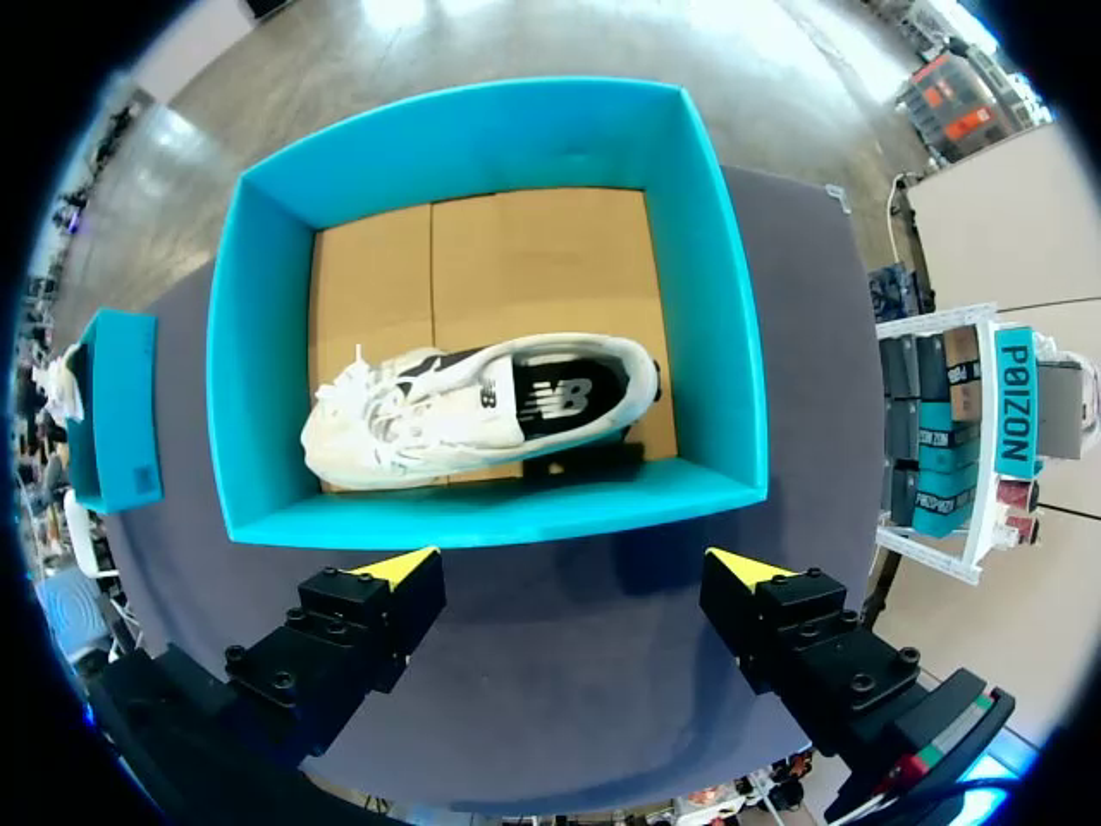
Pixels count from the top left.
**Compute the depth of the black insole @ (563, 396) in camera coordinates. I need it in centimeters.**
Approximately 27 centimeters.

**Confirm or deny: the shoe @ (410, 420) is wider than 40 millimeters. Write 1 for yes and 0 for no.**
1

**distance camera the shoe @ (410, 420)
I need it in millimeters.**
Approximately 218 millimeters.

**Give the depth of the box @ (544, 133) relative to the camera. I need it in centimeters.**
Approximately 22 centimeters.

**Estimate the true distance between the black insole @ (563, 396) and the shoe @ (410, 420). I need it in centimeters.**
Approximately 11 centimeters.

